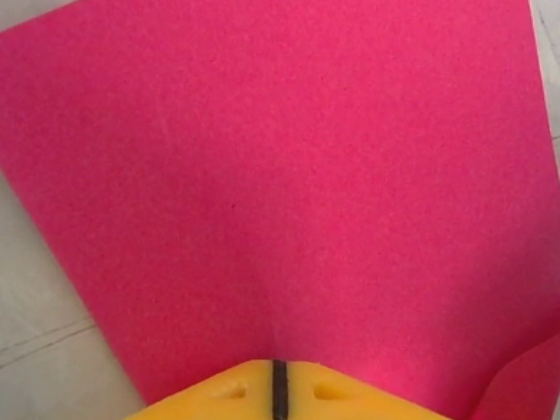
To land the fingertips on the paper at pixel x=274, y=145, translate the gripper 0 centimetres to the left, 4 centimetres up and 1 centimetre forward.
